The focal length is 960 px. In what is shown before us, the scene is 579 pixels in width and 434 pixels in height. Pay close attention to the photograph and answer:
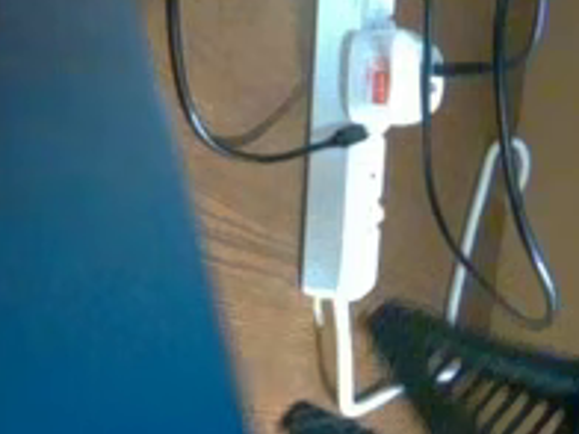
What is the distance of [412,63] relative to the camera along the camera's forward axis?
1.759 ft

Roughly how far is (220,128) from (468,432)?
0.225 m

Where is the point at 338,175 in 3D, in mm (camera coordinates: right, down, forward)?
(24, -23, 560)

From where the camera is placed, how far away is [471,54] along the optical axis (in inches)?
32.86

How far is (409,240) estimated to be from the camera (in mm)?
739

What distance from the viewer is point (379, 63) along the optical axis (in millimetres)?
534

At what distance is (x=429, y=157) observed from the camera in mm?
763

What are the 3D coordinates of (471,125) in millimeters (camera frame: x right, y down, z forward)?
(143, -76, 853)

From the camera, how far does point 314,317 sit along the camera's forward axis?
0.593 metres

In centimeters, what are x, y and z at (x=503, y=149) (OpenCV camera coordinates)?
(18.3, -6.0, 92.7)

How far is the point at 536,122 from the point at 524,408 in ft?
2.428

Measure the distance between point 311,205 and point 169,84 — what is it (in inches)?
6.43

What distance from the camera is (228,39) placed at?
471 millimetres

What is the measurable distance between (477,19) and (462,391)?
1.947ft

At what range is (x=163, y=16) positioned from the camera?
1.364ft

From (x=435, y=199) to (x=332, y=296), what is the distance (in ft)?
0.769

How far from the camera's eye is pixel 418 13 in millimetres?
714
